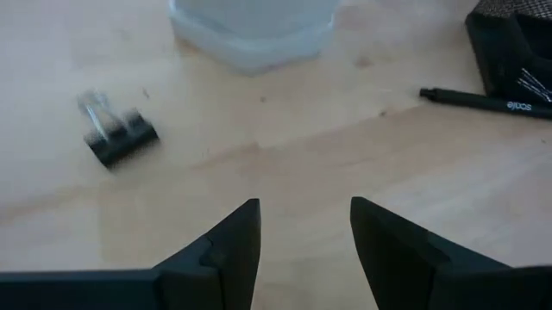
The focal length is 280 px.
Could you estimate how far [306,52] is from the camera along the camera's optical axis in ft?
0.680

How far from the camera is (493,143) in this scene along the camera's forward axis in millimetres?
187

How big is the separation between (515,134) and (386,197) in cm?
11.7

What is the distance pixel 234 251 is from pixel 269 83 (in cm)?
14.2

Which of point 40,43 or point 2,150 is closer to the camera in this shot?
point 2,150

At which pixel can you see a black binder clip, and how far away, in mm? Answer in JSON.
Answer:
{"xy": [122, 139], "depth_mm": 151}

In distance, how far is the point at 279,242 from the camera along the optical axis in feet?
0.454

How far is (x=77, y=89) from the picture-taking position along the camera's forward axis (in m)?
0.167

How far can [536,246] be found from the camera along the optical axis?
15.4 centimetres

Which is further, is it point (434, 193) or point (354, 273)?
point (434, 193)

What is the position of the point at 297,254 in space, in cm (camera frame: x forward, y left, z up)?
(13.7, -1.0, -4.7)

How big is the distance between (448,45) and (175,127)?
0.760 feet

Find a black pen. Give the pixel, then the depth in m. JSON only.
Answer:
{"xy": [487, 103], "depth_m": 0.200}

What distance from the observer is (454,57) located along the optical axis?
22.9 centimetres

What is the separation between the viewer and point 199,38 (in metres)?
0.194

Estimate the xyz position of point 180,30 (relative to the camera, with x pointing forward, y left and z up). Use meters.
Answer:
(0.197, 0.069, 0.090)

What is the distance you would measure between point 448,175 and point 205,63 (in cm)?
17.3

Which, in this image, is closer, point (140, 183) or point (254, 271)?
point (254, 271)

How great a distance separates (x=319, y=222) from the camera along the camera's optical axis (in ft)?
0.479
